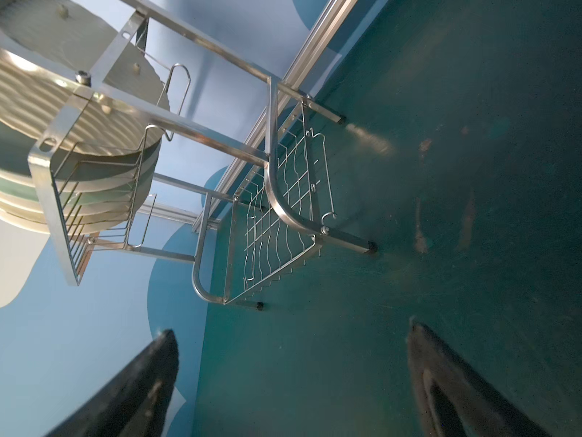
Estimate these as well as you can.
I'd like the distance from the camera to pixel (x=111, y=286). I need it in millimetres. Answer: 766 mm.
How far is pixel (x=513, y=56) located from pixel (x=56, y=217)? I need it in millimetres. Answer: 445 mm.
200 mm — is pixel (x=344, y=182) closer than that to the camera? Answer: No.
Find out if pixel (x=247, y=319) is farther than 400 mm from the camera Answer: Yes.
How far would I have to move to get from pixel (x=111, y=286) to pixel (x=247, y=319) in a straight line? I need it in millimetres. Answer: 507 mm.
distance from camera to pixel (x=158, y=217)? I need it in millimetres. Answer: 921 mm.
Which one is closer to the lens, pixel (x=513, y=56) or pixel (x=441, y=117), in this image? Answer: Pixel (x=513, y=56).
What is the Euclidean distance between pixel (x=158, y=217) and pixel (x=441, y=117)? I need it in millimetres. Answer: 942 mm.
